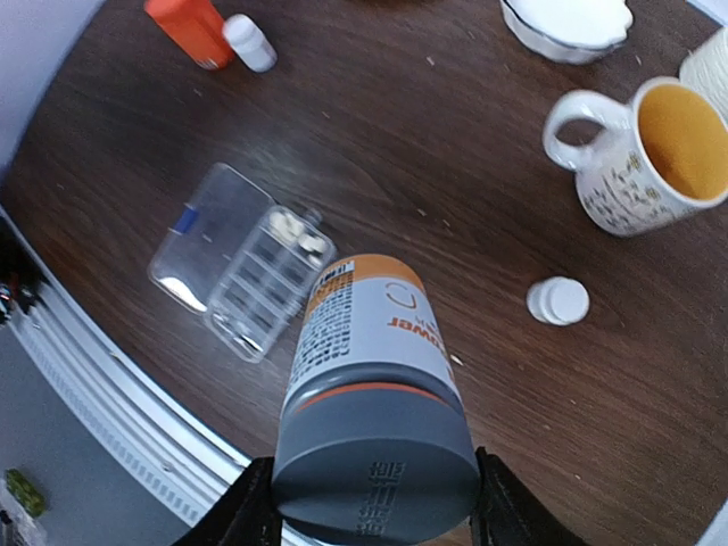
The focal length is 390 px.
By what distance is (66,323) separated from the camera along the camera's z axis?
14.79 inches

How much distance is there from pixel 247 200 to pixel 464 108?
0.216 metres

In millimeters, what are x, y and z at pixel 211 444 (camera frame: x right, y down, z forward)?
(-156, 171, 332)

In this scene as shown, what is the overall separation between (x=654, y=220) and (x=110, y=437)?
567mm

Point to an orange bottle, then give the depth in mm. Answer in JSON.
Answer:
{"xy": [191, 24], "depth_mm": 290}

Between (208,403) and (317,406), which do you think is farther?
(208,403)

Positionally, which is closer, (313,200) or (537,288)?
(537,288)

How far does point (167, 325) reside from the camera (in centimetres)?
34.9

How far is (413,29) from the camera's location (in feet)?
1.101

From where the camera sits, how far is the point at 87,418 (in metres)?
0.358

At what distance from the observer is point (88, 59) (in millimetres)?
419

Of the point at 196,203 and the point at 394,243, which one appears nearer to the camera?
the point at 394,243

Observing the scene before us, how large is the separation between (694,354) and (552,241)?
7.28 inches

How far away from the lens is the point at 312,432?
75 mm

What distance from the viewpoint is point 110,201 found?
37.7 cm

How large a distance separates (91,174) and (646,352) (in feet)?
2.085

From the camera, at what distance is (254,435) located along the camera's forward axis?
325 millimetres

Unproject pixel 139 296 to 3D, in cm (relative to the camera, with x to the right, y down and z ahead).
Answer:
(-24.3, 2.8, 35.8)
